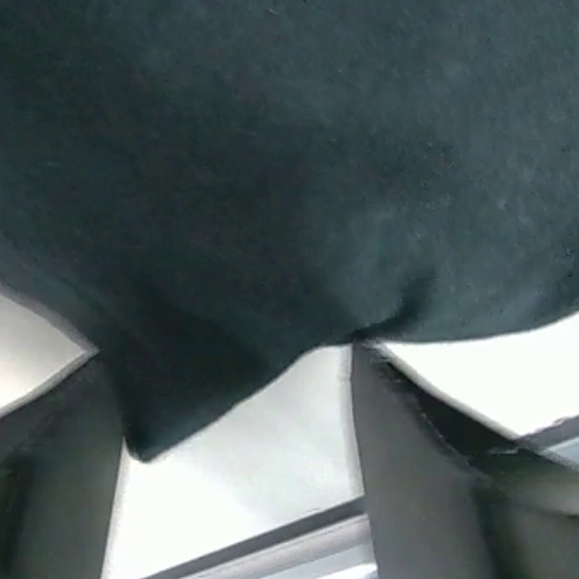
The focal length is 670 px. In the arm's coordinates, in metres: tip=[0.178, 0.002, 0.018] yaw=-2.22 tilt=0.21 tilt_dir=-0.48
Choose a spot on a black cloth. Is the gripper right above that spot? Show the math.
Black cloth: at (246, 112)
Where the gripper would land: (238, 355)
Gap right in the image ≈ 0.002 m
Gap up in the image ≈ 0.057 m
Image right, in the arm's axes = (cos(yaw), sin(yaw)) = (cos(-2.22), sin(-2.22)) = (-0.605, -0.797)
Image up, in the arm's axes = (-sin(yaw), cos(yaw)) = (0.797, -0.605)
Move = gap right × image right + gap up × image up = 0.002 × (-0.605, -0.797) + 0.057 × (0.797, -0.605) = (0.044, -0.036) m
Goal = tip + move = (0.178, 0.002) + (0.044, -0.036) = (0.222, -0.034) m
Distance to move = √(0.044² + (-0.036)²) = 0.057 m
Lined up (within 0.02 m)? 0.057 ≥ 0.02, so no
